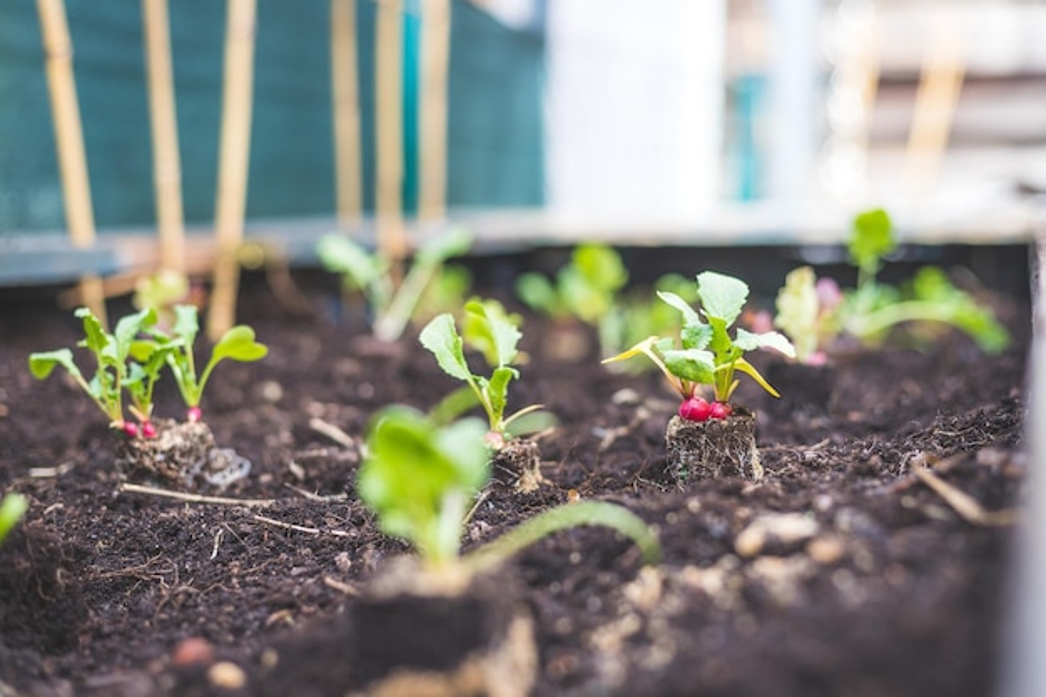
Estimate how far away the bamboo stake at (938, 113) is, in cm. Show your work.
Endpoints: (955, 18), (917, 188)
True size ≈ 28.5 cm
Size in the image = √((955 − 917)² + (188 − 18)²) = 174 px
Focal length ≈ 1460 px
Depth = focal length × true size ÷ size in the image = 1460 × 28.5 ÷ 174 = 239.1 cm
